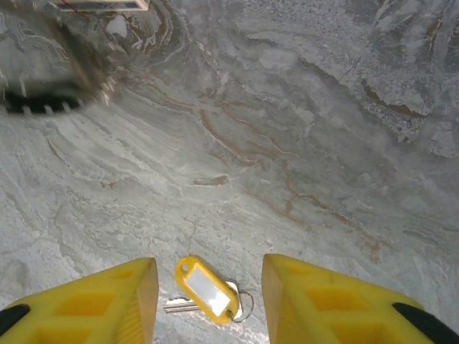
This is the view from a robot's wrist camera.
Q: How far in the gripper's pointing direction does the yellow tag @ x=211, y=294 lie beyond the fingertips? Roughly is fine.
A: 0.07 m
